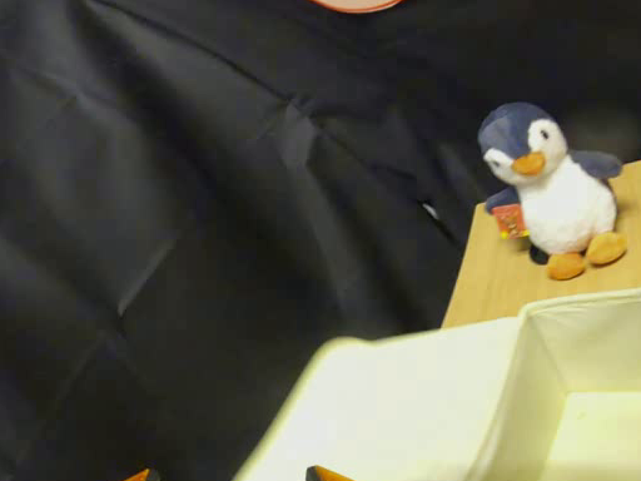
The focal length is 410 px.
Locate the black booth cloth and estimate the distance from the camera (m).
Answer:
[16,277], 0.534 m

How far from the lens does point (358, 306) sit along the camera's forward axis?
3.153 feet

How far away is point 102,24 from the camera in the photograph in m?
0.752

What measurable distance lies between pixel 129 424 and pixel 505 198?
68.3 cm

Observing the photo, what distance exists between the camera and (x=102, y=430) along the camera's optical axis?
52.7cm

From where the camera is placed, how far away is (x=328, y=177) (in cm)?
90.1

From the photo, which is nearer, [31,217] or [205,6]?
[31,217]

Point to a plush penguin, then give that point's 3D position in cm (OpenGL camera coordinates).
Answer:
[556,196], at (27.1, 6.8, -41.2)

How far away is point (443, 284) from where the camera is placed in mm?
1021

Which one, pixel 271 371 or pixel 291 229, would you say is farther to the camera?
pixel 291 229

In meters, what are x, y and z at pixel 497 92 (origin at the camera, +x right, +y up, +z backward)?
(0.324, 0.308, -0.640)

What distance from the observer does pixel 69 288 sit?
58.1 cm

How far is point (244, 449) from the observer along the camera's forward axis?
0.654 meters

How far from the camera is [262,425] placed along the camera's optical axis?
0.691m

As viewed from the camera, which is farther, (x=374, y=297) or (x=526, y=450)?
(x=374, y=297)

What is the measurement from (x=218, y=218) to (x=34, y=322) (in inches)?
16.11

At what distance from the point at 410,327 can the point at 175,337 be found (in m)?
0.602

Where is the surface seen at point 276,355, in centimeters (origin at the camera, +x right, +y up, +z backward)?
(-8.1, -25.1, -75.7)

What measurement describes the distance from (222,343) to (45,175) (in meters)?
0.489
